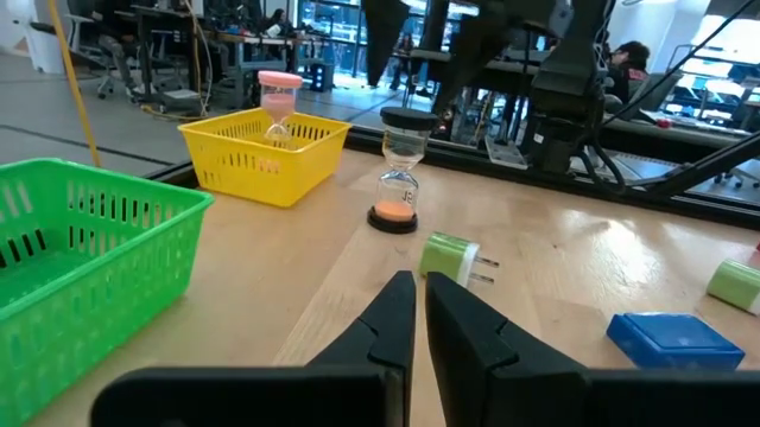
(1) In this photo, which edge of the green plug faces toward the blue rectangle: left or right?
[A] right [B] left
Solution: [A]
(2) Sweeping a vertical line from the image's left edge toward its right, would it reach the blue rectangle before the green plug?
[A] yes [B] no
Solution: [B]
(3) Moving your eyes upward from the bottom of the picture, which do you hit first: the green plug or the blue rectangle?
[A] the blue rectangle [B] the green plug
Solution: [A]
